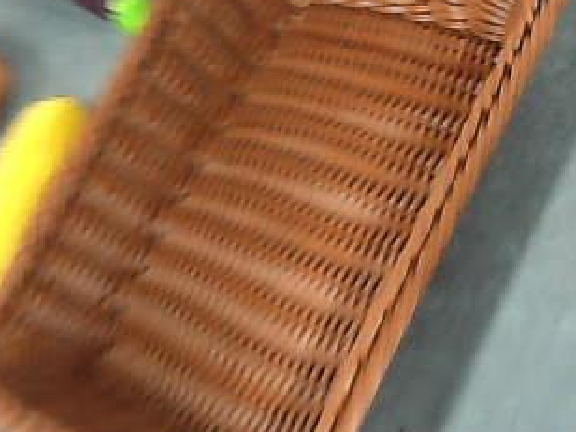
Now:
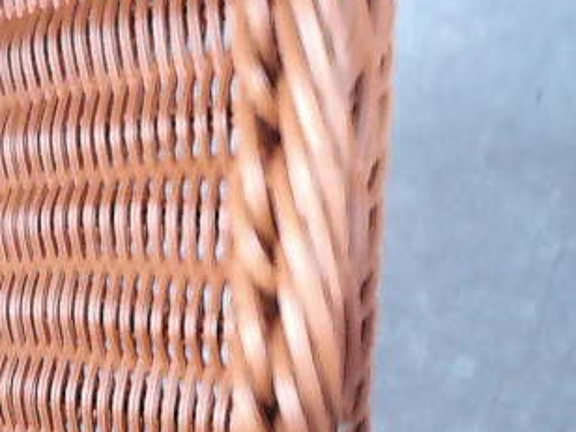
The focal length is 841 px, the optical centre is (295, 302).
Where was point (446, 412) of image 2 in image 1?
[555, 388]
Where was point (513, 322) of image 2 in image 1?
out of view
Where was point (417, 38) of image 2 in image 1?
out of view
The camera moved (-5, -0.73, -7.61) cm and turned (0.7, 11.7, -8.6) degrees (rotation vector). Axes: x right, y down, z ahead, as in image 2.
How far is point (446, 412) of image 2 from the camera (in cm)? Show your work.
Same point in image 1: (555, 388)
Lens distortion: small
Without the rotation = (555, 388) rotated by (-0.7, -11.7, 8.6) degrees = (361, 419)
Shift in x = 361 - 446 = -85 px
Pixels from centre = 361 - 295 = 66 px
Depth = (focal length * move right - pixels from centre * move ahead) / shift = (841 * (-5) - 66 * (-7.61)) / (-85) = (-4205 - (-502.26)) / (-85) = -3702.74 / (-85) = 43.6 cm
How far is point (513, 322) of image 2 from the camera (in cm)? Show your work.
Same point in image 1: out of view, so can't triangulate
Depth by eye: about 44.5 cm
